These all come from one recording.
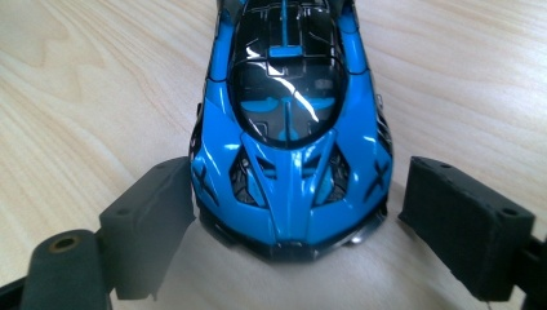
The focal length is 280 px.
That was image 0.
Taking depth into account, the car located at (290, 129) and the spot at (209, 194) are 3.5 cm apart.
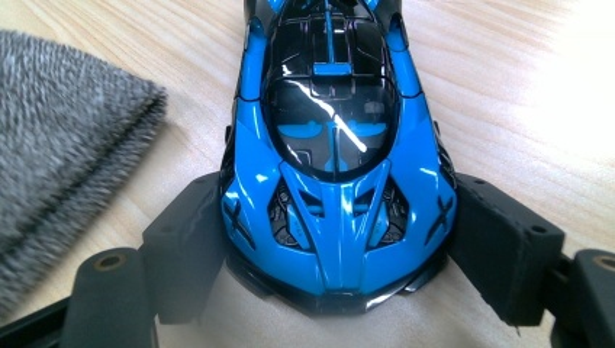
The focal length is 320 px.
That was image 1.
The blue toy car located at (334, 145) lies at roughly 8.1 cm from the camera.
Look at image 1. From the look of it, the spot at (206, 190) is 7.9 cm from the camera.
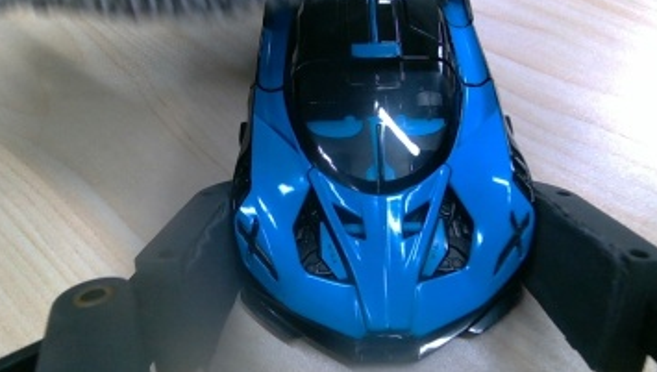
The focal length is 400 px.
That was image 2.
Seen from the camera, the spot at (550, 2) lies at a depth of 15.3 cm.
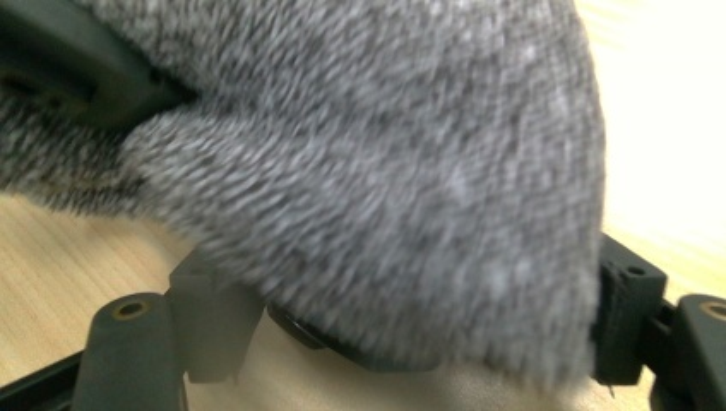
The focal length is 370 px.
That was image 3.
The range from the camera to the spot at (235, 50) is 6.9 cm.
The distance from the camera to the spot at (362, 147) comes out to 6.7 cm.
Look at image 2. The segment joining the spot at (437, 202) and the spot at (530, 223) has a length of 1.9 cm.
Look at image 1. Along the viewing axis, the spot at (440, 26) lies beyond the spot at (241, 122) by 7.5 cm.
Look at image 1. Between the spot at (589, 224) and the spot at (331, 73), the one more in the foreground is the spot at (331, 73).
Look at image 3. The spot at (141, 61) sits 7.2 cm from the camera.
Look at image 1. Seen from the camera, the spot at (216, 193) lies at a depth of 8.0 cm.
